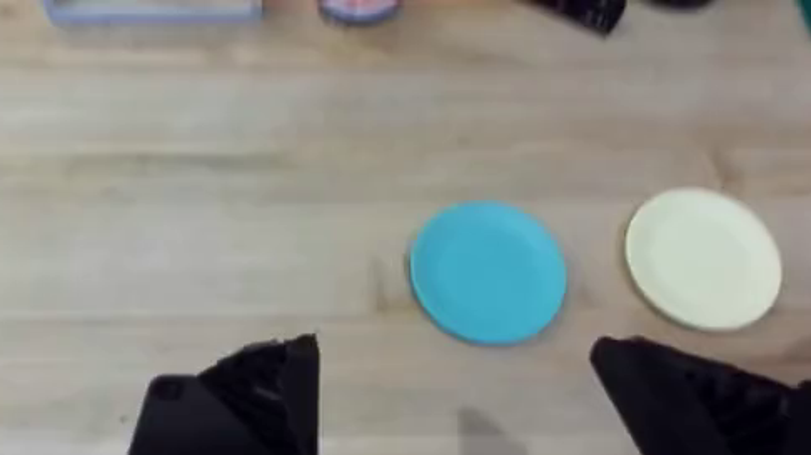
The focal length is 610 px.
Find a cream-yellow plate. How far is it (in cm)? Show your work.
Location: (703, 257)
Opposite edges: (629, 222), (778, 296)
Size in the image = sqrt((778 - 629)^2 + (296 - 222)^2) = 166 px
Actual size: about 11.7 cm
Distance = focal length * actual size / size in the image = 610 * 11.7 / 166 = 43.0 cm
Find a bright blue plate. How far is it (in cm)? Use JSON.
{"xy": [489, 270], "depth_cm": 45.0}
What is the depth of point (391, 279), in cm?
45.3
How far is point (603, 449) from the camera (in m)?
0.417
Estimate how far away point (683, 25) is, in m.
0.539
